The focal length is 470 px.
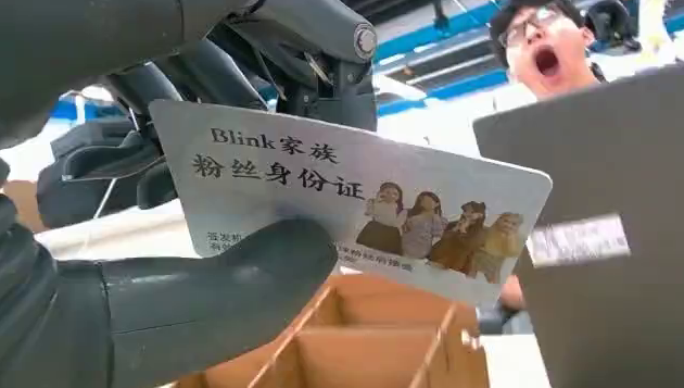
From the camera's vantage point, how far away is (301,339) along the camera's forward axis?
1.014 ft

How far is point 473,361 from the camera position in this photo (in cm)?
27.6

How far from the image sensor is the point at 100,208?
714mm

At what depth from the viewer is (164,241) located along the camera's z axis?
919mm
